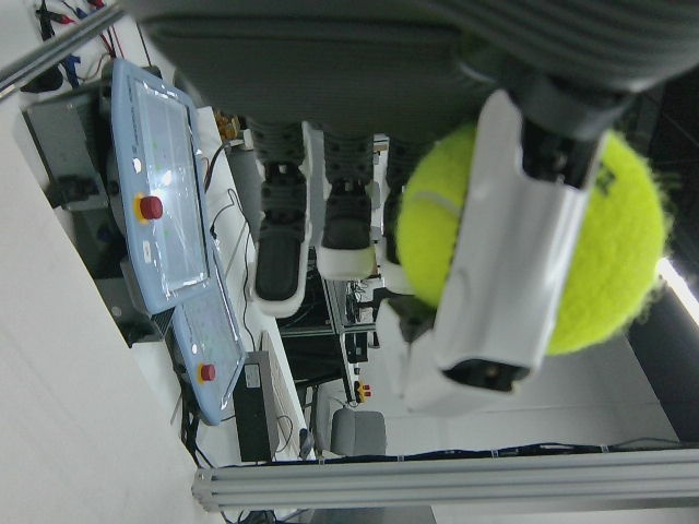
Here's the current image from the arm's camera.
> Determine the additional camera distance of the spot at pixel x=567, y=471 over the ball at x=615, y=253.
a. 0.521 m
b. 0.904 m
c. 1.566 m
a. 0.521 m
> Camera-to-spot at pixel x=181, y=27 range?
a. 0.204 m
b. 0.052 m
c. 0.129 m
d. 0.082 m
d. 0.082 m
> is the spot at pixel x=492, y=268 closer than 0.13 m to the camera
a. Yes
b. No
a. Yes
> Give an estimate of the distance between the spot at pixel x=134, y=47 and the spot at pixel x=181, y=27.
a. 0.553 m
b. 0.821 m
b. 0.821 m
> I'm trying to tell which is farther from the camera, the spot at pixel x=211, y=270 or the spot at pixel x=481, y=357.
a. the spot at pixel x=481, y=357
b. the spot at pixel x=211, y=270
b. the spot at pixel x=211, y=270
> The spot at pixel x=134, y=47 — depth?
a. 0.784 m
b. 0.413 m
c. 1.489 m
a. 0.784 m
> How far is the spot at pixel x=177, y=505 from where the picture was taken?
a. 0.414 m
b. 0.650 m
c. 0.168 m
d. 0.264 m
b. 0.650 m
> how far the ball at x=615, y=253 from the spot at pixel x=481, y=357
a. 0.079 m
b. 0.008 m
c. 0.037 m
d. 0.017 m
c. 0.037 m
